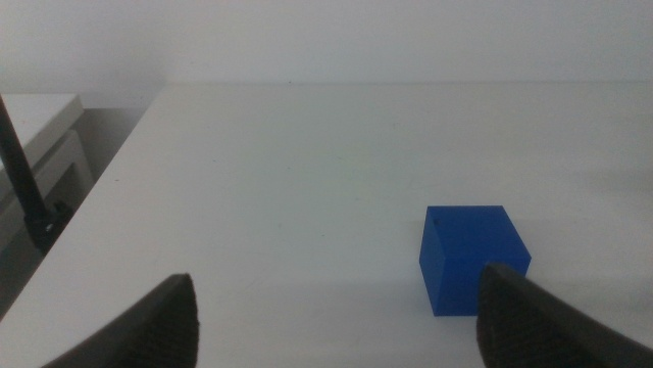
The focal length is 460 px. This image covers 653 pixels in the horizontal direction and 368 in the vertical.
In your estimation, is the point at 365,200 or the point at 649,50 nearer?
the point at 365,200

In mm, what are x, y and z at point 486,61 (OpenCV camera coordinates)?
(208, -159, 604)

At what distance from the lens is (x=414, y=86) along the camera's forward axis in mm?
616

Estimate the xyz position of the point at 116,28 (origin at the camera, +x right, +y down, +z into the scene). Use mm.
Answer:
(-260, -194, 578)

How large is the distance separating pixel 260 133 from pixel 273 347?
278mm

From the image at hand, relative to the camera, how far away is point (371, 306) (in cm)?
30.0

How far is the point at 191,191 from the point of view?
41.1 cm

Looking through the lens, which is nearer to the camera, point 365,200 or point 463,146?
point 365,200

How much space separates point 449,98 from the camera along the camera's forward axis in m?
0.581

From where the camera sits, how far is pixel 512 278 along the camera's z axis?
105 mm

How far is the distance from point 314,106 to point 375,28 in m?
0.127

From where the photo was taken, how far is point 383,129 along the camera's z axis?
0.512 meters

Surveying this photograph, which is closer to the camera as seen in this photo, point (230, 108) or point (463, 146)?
point (463, 146)

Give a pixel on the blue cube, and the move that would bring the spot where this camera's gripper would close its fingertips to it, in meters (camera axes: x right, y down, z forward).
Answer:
[471, 259], offset (0.080, 0.012, 0.146)

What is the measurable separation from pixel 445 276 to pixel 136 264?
0.710ft

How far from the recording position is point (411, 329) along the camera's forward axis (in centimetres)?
28.4

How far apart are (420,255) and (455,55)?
14.17 inches

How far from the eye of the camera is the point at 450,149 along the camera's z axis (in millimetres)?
472
